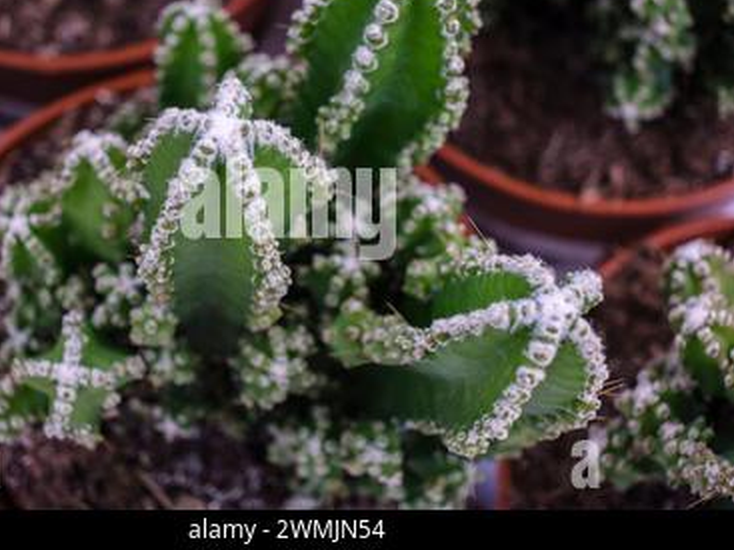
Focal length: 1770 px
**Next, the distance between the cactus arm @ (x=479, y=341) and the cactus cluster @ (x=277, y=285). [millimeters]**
~32 millimeters

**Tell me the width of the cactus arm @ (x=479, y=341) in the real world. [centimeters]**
~2.8 centimeters

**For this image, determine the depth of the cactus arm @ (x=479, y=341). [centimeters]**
~25.1 centimeters

